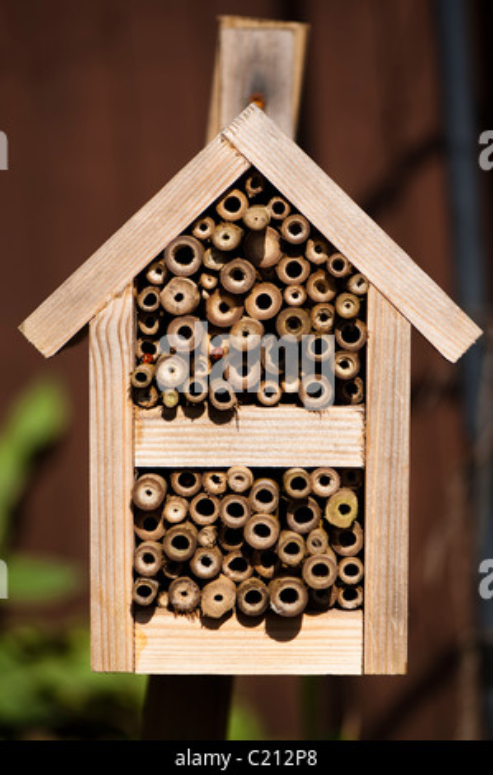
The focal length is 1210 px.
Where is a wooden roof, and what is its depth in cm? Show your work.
Pixel: (300, 195)
Edges: (103, 244), (475, 324)
Apparent size = √((475 - 103)² + (324 - 244)²) = 381 px
Real size ≈ 17.0 cm
Depth = focal length · real size / apparent size = 1210 · 17.0 / 381 = 54.0 cm
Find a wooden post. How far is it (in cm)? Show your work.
Pixel: (281, 101)
Edges: (182, 739), (266, 22)
Apparent size = √((266 - 182)² + (739 - 22)²) = 722 px
Real size ≈ 36.6 cm
Depth = focal length · real size / apparent size = 1210 · 36.6 / 722 = 61.3 cm
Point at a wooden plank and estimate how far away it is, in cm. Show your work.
Pixel: (388, 488)
Edges: (385, 300), (388, 673)
Apparent size = √((388 - 385)² + (673 - 300)²) = 373 px
Real size ≈ 17.0 cm
Depth = focal length · real size / apparent size = 1210 · 17.0 / 373 = 55.1 cm
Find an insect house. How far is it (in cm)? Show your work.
Pixel: (249, 421)
Edges: (249, 673), (254, 109)
Apparent size = √((254 - 249)² + (673 - 109)²) = 564 px
Real size ≈ 25.7 cm
Depth = focal length · real size / apparent size = 1210 · 25.7 / 564 = 55.1 cm
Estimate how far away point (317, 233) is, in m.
0.55
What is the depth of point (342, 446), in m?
0.55
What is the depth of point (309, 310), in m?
0.55
